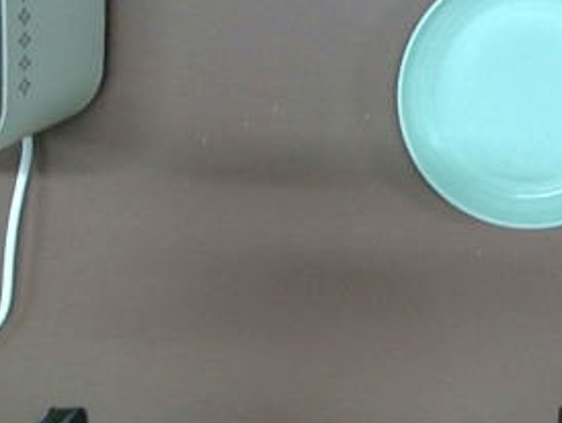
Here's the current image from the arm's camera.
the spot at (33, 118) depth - 501mm
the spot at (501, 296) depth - 625mm
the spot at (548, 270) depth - 614mm
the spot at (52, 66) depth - 505mm
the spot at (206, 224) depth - 640mm
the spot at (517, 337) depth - 634mm
